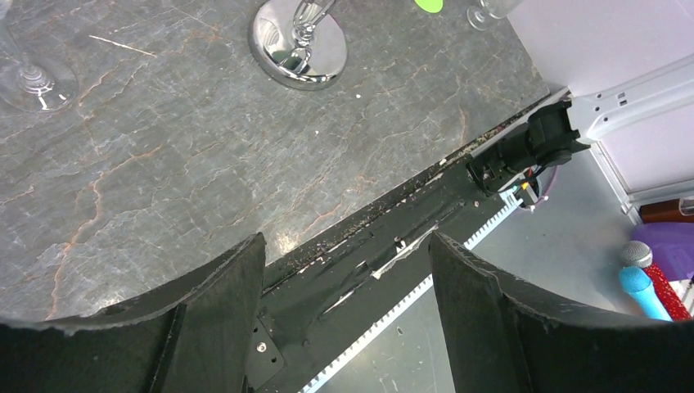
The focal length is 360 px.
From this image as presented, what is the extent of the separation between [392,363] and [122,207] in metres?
0.37

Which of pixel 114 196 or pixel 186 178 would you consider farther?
pixel 186 178

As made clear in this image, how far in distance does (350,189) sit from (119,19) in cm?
35.3

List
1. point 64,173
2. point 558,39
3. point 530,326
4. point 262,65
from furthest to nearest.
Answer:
1. point 558,39
2. point 262,65
3. point 64,173
4. point 530,326

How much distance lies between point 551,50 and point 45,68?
2.956ft

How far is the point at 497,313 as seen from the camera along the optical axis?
8.2cm

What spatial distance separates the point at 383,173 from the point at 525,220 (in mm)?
294

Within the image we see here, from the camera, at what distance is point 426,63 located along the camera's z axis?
24.71 inches

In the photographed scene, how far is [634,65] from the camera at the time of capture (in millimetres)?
691

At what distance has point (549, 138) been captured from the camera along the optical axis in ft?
1.73

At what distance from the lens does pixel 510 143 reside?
60.3 cm

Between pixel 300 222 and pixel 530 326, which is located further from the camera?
pixel 300 222

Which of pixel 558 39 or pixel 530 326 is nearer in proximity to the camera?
pixel 530 326

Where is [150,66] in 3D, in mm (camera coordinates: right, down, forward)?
(-245, -159, 424)

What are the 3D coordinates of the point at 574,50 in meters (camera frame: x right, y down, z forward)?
(0.476, -0.318, 0.756)

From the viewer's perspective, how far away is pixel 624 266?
0.72 meters

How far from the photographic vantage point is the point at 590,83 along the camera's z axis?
2.503 ft

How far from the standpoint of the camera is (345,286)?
1.512ft

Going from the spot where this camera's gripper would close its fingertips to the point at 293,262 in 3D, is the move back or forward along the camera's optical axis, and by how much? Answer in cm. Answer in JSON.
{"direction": "forward", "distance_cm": 29.4}

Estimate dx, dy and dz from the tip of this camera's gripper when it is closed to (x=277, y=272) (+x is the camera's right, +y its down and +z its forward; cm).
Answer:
(-8.9, 7.2, 28.2)

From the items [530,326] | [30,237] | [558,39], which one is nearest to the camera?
[530,326]

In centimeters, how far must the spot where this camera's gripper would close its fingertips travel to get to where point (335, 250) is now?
32.4

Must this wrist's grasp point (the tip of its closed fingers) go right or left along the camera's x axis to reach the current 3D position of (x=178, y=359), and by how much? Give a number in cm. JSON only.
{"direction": "left", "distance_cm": 3.4}

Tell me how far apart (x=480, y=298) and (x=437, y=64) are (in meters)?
0.62

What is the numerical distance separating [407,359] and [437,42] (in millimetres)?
539

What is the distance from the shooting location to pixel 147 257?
0.38 metres

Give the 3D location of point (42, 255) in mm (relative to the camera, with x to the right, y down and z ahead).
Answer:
(-301, 56, 340)
